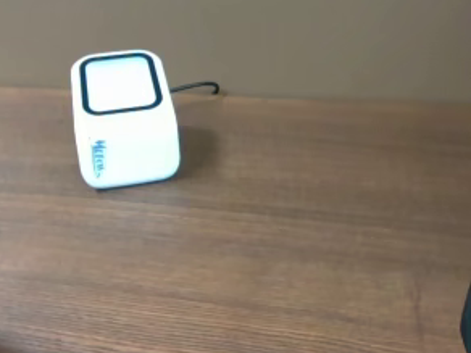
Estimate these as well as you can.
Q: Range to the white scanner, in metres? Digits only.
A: 0.468
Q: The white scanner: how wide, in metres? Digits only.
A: 0.087
